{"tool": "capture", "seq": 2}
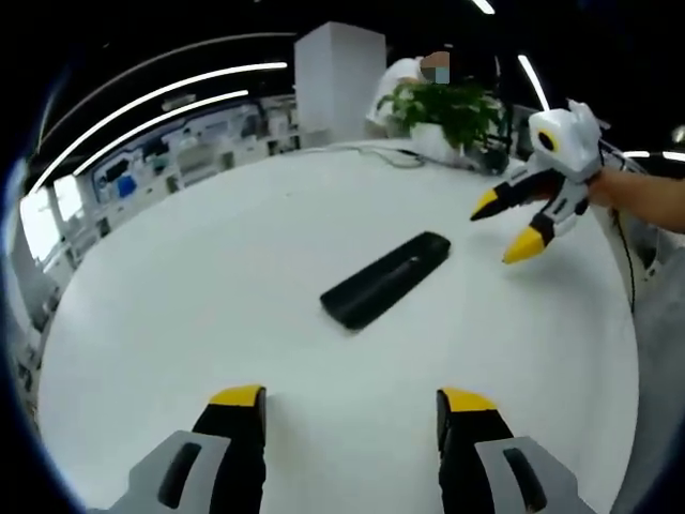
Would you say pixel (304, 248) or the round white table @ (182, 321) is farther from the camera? pixel (304, 248)
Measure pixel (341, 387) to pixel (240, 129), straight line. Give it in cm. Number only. 397.6
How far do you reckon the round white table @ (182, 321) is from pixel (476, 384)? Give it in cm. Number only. 25.3
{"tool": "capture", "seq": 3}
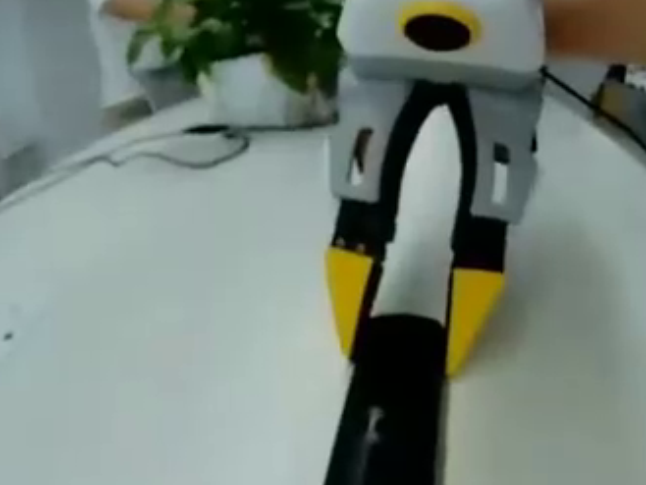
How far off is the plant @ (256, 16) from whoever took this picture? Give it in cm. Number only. 52.0
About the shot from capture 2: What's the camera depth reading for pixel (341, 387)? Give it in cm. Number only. 13.1
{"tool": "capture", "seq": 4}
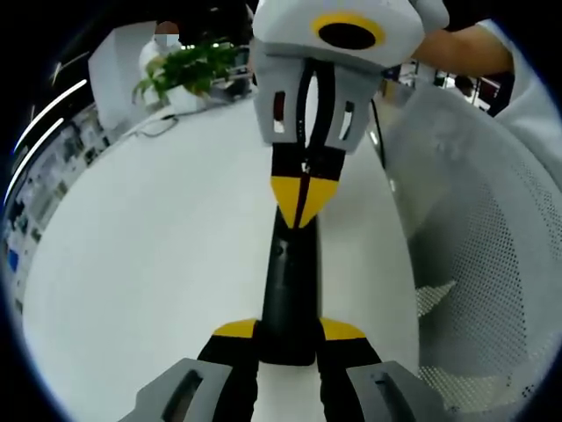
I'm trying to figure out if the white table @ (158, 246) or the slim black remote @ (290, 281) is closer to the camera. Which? slim black remote
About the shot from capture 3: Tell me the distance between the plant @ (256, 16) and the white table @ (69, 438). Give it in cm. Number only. 54.4
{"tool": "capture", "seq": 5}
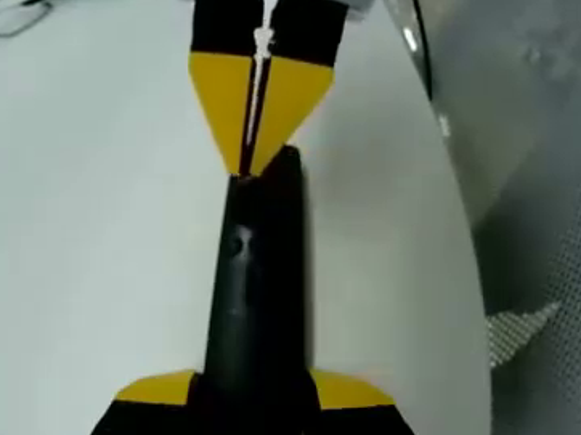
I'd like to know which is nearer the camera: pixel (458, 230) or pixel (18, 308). pixel (18, 308)
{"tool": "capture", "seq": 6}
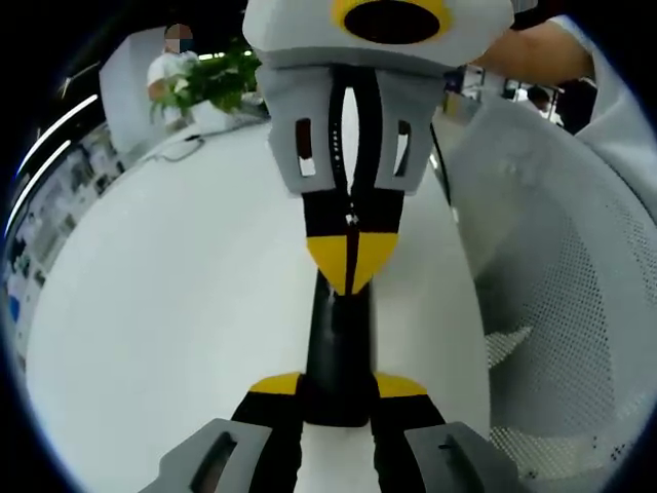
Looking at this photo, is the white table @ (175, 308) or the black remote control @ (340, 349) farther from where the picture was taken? white table
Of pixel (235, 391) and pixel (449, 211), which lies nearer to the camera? pixel (235, 391)
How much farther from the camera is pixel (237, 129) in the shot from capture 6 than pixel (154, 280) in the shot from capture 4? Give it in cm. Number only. 36.8
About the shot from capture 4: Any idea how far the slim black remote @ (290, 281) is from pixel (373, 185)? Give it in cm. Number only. 16.5
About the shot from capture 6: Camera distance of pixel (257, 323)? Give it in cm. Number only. 14.8
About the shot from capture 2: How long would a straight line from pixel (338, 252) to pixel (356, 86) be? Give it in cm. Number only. 318.5
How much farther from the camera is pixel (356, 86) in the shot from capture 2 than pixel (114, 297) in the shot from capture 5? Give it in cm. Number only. 208.9
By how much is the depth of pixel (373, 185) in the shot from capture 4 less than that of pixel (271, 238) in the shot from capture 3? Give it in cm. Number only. 10.5
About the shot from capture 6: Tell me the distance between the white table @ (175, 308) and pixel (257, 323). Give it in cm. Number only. 8.9
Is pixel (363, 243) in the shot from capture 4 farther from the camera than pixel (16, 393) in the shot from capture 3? No
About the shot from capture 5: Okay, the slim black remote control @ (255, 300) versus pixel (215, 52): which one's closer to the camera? pixel (215, 52)
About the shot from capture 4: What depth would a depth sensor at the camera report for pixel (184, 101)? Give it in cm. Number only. 49.0
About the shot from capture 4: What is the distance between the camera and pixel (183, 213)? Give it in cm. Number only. 19.8
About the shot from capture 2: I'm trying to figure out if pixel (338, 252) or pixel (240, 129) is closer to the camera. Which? pixel (338, 252)
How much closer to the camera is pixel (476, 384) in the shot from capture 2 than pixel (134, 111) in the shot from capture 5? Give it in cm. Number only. 10.1
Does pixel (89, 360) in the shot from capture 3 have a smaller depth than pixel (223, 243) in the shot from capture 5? No
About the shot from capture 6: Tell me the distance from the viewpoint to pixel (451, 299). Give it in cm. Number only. 15.5
